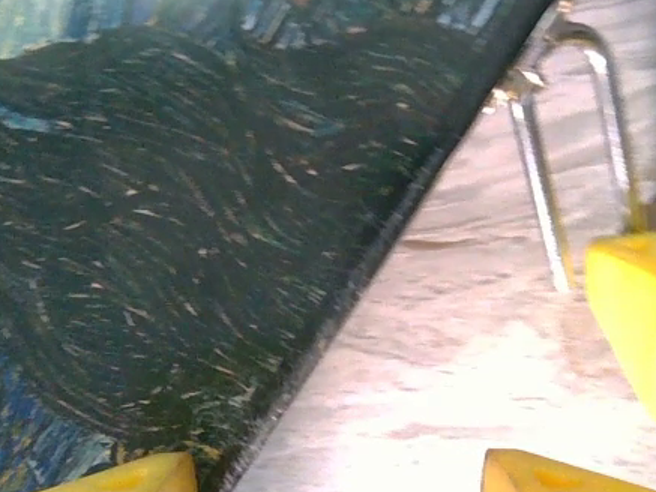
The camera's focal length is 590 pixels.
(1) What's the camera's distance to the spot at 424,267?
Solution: Roughly 17.1 cm
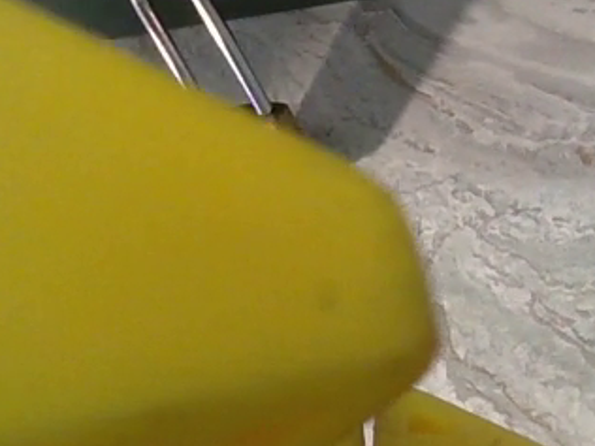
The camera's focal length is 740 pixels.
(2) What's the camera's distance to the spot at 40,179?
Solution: Roughly 3.9 cm
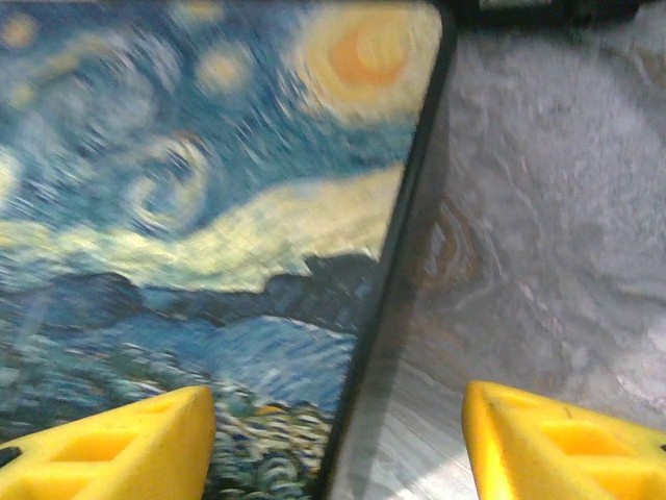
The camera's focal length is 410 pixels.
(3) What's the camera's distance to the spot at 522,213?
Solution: Roughly 18.0 cm
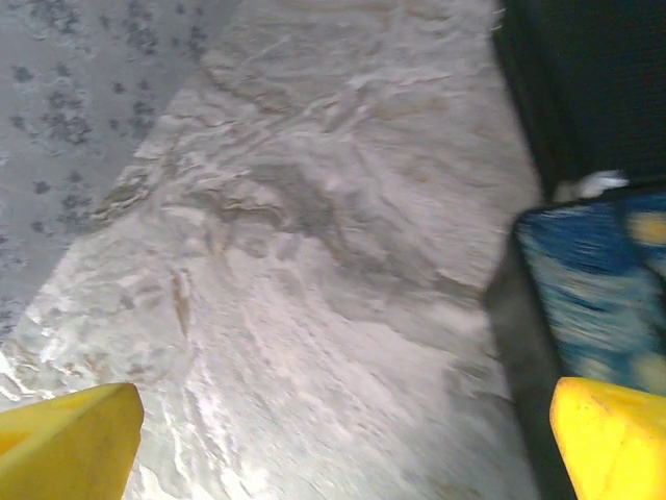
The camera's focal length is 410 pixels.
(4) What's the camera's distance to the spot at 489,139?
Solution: Roughly 31.0 cm
